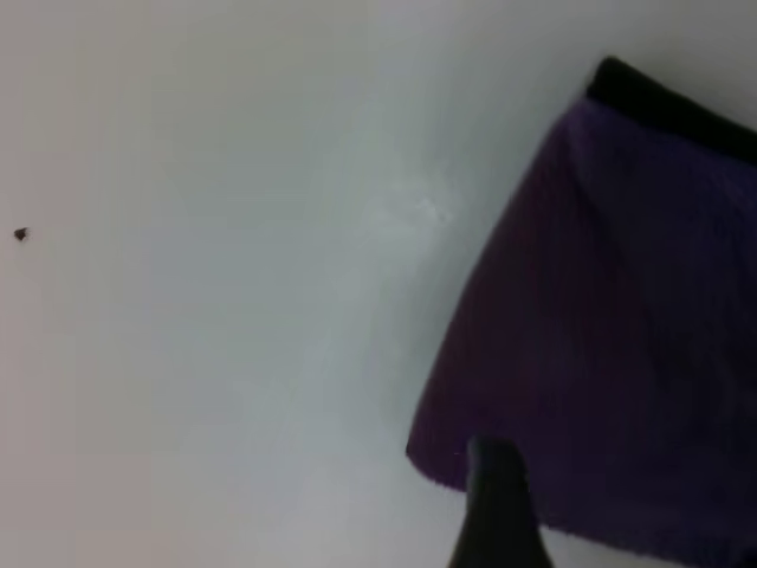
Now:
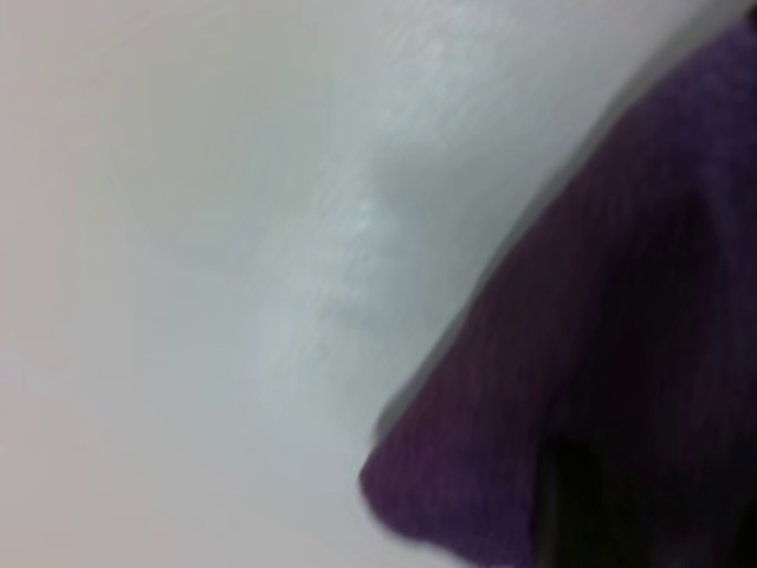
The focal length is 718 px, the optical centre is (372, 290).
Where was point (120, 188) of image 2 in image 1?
[120, 175]
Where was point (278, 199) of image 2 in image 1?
[224, 172]
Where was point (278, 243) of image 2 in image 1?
[225, 204]
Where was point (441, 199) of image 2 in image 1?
[328, 161]
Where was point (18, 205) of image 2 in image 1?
[52, 194]
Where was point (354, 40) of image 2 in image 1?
[265, 65]
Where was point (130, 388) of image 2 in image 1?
[122, 334]
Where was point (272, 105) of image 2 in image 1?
[218, 110]
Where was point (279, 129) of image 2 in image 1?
[223, 125]
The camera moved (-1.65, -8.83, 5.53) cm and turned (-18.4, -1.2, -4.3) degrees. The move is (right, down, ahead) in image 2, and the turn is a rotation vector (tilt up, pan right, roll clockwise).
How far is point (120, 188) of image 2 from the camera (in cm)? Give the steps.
Same point in image 1: (120, 175)
Lens distortion: small
Without the rotation = (120, 175) rotated by (18.4, 1.2, 4.3) degrees = (128, -103)
Disparity in y = -103 − 188 = -291 px
Pixels from centre = -103 − 290 = -393 px
Depth = (focal length × move down − pixels from centre × move ahead) ÷ disparity = (718 × (-8.83) − (-393) × 5.53) ÷ (-291) = (-6339.94 − (-2173.29)) ÷ (-291) = -4166.65 ÷ (-291) = 14.3 cm
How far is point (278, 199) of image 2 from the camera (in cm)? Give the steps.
Same point in image 1: (224, 172)
Lens distortion: small
Without the rotation = (224, 172) rotated by (18.4, 1.2, 4.3) degrees = (243, -98)
Disparity in y = -98 − 199 = -297 px
Pixels from centre = -98 − 290 = -388 px
Depth = (focal length × move down − pixels from centre × move ahead) ÷ disparity = (718 × (-8.83) − (-388) × 5.53) ÷ (-297) = (-6339.94 − (-2145.64)) ÷ (-297) = -4194.3 ÷ (-297) = 14.1 cm
